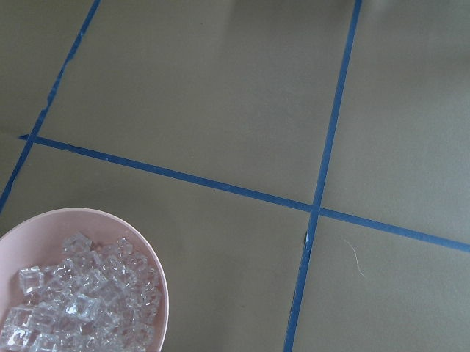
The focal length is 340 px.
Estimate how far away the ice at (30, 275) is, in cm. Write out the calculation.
Real span ≈ 2.6 cm
Edges: (28, 267), (34, 290)
Span in pixels = sqrt((34 - 28)^2 + (290 - 267)^2) = 24 px
Distance = focal length * real span / span in pixels = 340 * 2.6 / 24 = 36.8 cm
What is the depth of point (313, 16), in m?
0.531
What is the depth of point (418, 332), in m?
0.403
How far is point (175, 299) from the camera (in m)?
0.414
